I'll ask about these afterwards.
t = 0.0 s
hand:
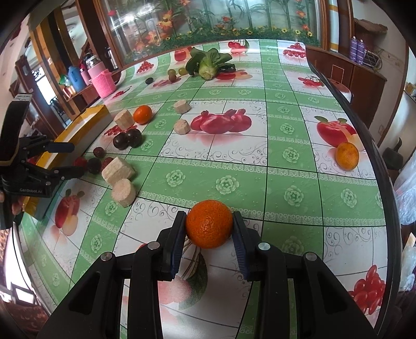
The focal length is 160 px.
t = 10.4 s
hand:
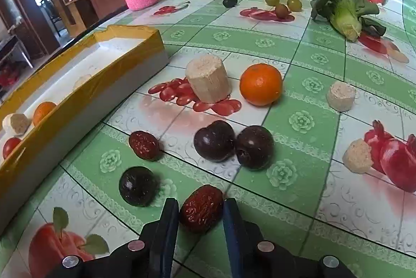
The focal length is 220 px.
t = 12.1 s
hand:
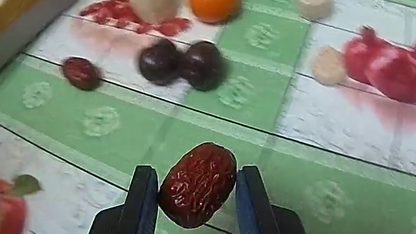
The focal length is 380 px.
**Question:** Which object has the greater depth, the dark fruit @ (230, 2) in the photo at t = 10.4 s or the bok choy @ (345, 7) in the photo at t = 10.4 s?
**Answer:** dark fruit

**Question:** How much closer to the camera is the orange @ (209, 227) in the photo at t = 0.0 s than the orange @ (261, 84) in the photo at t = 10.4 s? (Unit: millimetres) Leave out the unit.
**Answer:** 53

